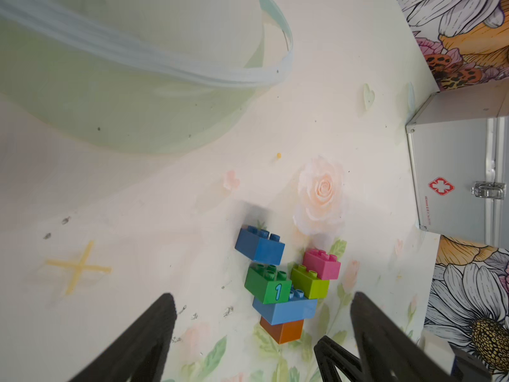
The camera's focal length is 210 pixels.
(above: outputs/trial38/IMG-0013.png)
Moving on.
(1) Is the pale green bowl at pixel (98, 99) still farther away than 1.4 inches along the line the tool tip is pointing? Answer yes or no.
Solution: yes
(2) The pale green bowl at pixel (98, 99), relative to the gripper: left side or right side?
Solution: left
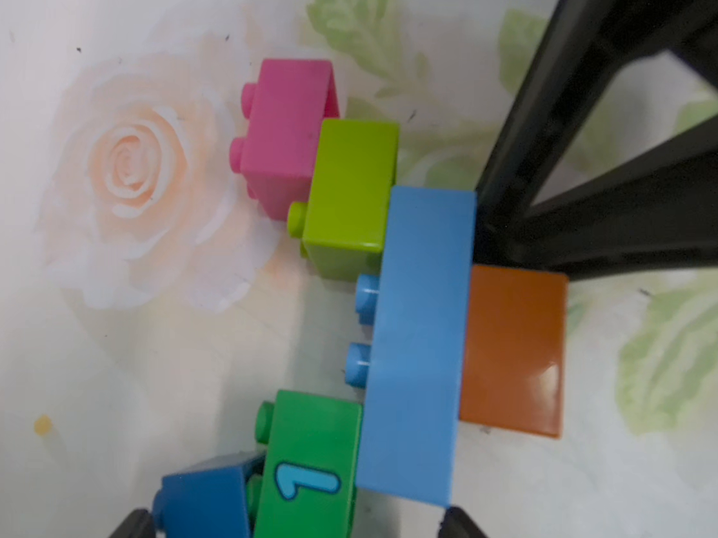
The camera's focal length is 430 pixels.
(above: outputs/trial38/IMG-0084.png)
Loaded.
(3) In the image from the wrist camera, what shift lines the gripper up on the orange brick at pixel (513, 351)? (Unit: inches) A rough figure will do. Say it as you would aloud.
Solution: right two inches, then up one inch
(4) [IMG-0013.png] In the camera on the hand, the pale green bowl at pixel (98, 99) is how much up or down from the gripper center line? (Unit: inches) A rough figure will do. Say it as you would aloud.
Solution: up three inches
